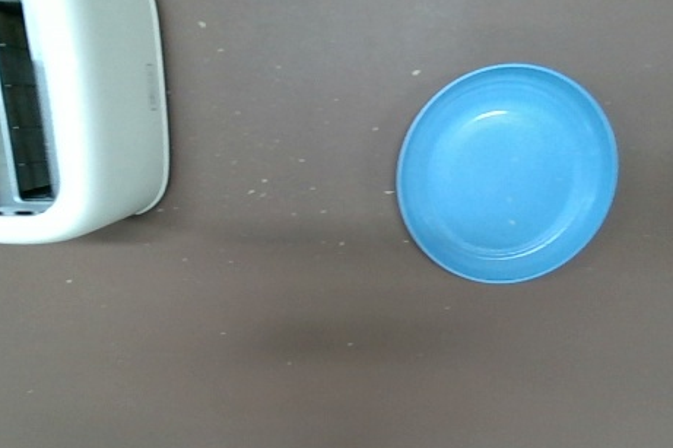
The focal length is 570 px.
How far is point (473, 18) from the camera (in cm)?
49.6
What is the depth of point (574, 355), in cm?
58.8
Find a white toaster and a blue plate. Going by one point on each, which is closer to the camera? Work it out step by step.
White toaster: at (51, 5), depth ≈ 35.4 cm
Blue plate: at (510, 155), depth ≈ 52.4 cm
Depths: 35.4 < 52.4
Closer to the camera: white toaster
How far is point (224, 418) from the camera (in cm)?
62.1
